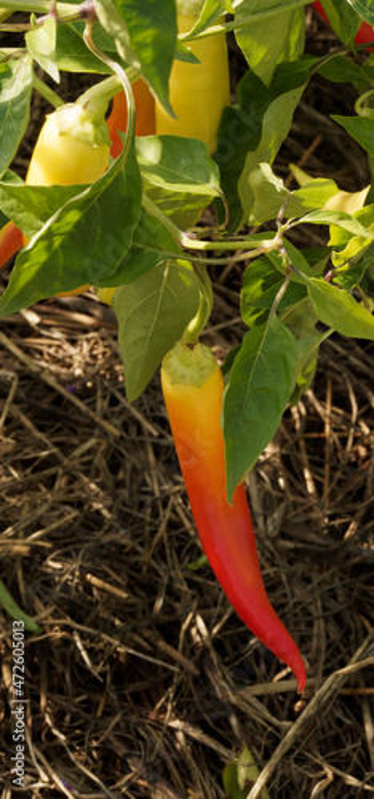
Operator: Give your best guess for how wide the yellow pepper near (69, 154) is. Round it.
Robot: 3 centimetres
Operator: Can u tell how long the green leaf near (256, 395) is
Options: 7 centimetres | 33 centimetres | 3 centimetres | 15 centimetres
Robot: 7 centimetres
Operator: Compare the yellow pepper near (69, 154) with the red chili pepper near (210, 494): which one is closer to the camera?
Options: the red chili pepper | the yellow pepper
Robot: the yellow pepper
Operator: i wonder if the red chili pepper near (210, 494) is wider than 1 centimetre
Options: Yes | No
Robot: Yes
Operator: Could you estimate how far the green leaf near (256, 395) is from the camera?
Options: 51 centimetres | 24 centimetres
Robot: 51 centimetres
